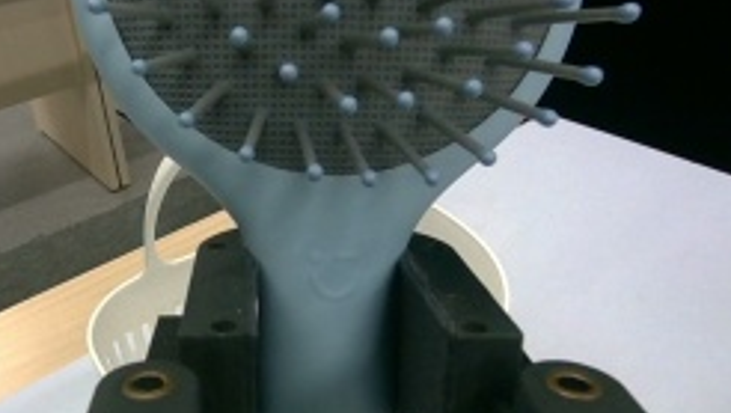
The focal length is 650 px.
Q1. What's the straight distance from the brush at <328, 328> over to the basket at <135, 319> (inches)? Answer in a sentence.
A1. The distance of the brush at <328, 328> from the basket at <135, 319> is about 7.3 inches.

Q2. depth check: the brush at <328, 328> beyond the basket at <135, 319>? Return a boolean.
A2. false

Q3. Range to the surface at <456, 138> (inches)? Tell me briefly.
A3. The surface at <456, 138> is at a depth of 3.2 inches.

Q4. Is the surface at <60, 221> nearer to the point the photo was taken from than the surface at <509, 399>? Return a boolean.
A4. false

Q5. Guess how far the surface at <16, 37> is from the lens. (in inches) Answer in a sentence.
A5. From the viewpoint of this photo, the surface at <16, 37> is 56.1 inches away.

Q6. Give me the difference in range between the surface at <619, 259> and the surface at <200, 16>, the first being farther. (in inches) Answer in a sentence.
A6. The distance from the camera to the surface at <619, 259> exceeds that to the surface at <200, 16> by 14.5 inches.

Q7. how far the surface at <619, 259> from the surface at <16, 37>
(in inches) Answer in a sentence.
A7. The vector from the surface at <619, 259> to the surface at <16, 37> has a length of 57.1 inches.

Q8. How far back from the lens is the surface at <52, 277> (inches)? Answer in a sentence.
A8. The estimated depth of the surface at <52, 277> from the camera is 56.3 inches.

